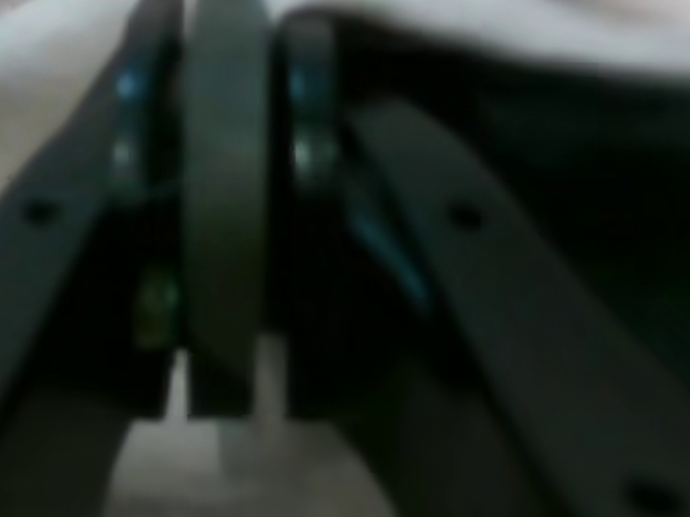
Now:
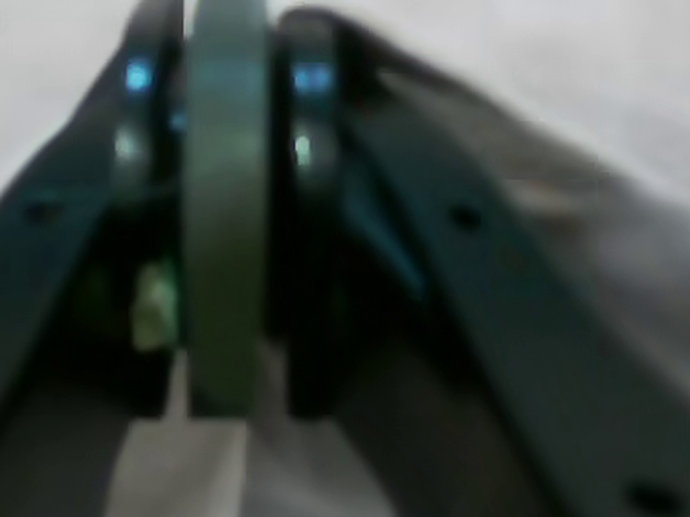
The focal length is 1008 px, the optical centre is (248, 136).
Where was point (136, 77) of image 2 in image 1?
on the gripper
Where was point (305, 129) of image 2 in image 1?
on the gripper
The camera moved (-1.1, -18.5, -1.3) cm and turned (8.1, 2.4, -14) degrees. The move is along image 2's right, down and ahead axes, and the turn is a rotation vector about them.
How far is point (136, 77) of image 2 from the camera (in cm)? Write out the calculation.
In image 1: it moves with the camera, so can't triangulate
Estimated depth ≈ 10.0 cm
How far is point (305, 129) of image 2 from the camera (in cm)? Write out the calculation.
In image 1: it moves with the camera, so can't triangulate
Estimated depth ≈ 9.5 cm
